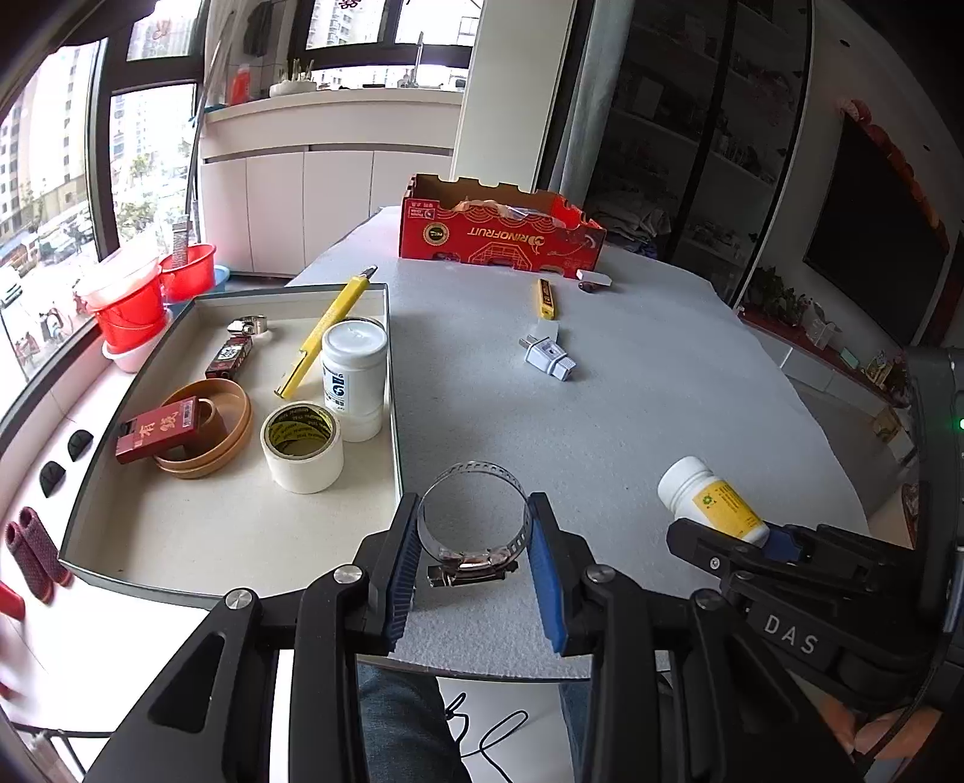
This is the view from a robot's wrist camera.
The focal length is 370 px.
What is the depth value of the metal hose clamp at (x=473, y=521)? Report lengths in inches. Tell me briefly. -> The camera sees the metal hose clamp at (x=473, y=521) at a depth of 8.3 in.
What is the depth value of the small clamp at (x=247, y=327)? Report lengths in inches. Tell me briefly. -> The camera sees the small clamp at (x=247, y=327) at a depth of 10.9 in.
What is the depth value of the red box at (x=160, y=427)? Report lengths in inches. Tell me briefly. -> The camera sees the red box at (x=160, y=427) at a depth of 6.8 in.
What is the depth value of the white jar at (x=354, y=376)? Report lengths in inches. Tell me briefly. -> The camera sees the white jar at (x=354, y=376) at a depth of 7.7 in.
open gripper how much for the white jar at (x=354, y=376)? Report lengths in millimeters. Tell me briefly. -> Side to side, the width of the white jar at (x=354, y=376) is about 37 mm.
